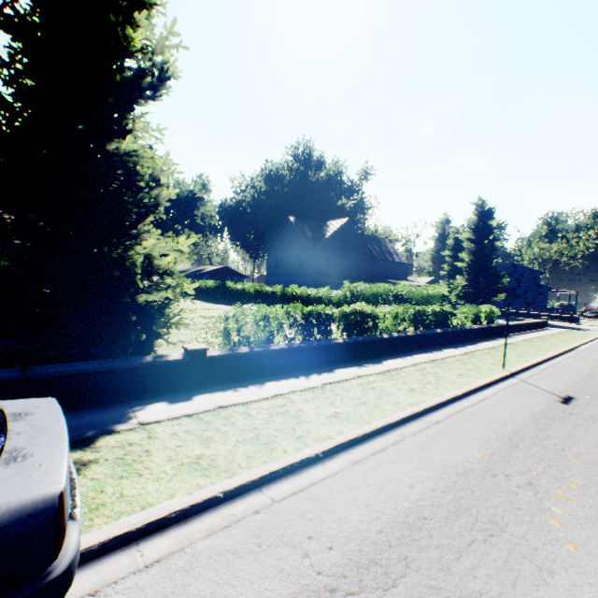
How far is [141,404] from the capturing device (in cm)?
557

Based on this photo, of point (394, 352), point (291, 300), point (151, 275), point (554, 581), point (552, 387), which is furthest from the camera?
point (291, 300)

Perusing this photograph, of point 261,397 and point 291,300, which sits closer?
point 261,397

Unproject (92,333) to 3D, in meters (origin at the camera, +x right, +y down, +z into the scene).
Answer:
(-4.35, 0.72, 6.32)

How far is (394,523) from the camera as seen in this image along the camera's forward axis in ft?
10.5

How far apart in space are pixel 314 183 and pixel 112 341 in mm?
54934

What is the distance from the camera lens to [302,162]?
54250 mm

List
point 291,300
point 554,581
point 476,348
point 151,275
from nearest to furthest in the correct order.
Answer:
point 554,581 < point 151,275 < point 476,348 < point 291,300

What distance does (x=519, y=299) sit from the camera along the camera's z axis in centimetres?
5628

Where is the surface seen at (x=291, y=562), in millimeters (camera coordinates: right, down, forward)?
(-71, 2366, 2680)

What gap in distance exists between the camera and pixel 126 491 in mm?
3295

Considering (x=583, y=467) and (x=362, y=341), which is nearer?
(x=583, y=467)

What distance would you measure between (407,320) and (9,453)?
43.8 feet

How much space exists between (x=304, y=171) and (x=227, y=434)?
55960 mm

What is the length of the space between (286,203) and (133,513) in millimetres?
49578

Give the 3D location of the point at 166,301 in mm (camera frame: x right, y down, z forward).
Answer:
(-2893, 51, 6543)

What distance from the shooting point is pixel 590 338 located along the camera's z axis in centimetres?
1980

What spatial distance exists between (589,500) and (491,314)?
19.2 metres

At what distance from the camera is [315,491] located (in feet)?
11.9

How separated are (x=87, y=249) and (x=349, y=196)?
5534 centimetres

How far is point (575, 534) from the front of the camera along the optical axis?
3180mm

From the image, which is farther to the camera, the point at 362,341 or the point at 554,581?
the point at 362,341

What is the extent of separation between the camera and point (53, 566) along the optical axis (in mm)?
1800
